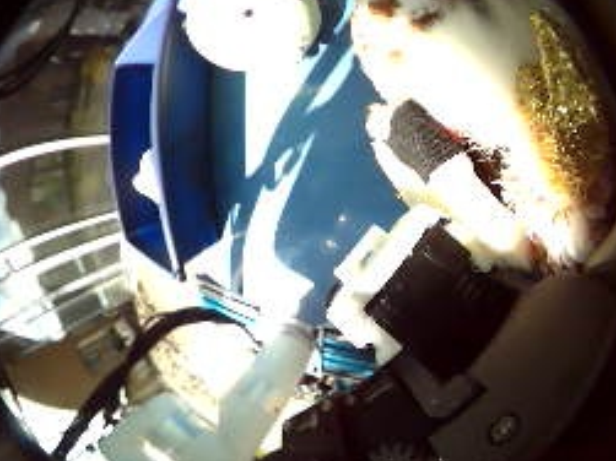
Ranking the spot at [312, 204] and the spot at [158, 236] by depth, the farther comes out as the spot at [158, 236].
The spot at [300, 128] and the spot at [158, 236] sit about 345 mm from each other.
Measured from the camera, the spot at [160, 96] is 129 mm away.
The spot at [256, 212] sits 243 mm from the camera.
